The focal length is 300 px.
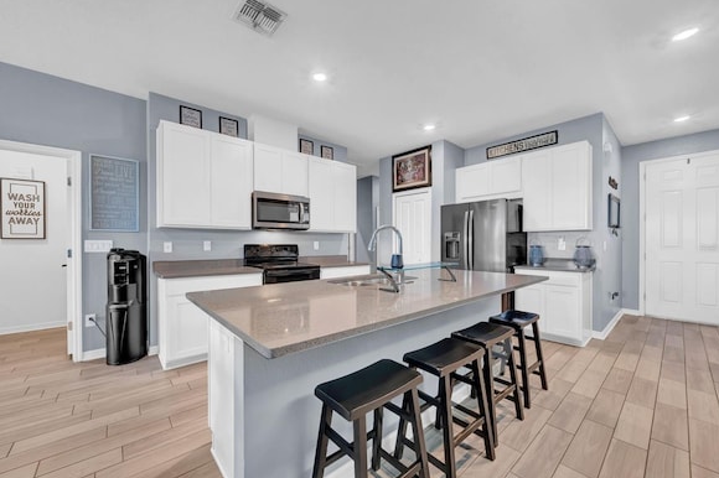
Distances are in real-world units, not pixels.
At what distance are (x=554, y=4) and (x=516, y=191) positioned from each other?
240 cm

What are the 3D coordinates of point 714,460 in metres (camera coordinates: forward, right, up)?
(1.64, 1.88, -1.18)

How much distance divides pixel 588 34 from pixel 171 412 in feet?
13.1

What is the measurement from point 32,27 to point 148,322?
2.53 metres

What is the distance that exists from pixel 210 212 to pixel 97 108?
1.46 metres

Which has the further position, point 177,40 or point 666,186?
point 666,186

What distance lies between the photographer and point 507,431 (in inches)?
72.8

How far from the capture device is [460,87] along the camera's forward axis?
10.0ft

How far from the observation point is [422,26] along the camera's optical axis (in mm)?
2189

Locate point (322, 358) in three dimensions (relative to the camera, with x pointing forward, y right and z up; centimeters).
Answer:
(134, -17, -55)

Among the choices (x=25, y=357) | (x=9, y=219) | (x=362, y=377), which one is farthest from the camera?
(x=9, y=219)

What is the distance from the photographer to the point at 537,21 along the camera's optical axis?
2.18 m

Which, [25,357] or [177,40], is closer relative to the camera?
[177,40]

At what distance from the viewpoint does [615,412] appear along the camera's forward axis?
207 centimetres

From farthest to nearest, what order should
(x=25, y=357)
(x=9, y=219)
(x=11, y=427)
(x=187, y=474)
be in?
(x=9, y=219) → (x=25, y=357) → (x=11, y=427) → (x=187, y=474)

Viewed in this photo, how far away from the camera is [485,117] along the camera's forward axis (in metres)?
3.76

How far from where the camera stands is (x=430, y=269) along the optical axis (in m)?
2.82

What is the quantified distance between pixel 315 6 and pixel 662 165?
545 centimetres

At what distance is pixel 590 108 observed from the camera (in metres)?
3.54

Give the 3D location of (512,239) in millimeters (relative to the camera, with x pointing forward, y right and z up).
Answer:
(3956, 1953, -20)

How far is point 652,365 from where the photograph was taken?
2872mm

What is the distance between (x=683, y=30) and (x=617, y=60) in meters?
0.40

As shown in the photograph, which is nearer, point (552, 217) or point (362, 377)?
point (362, 377)
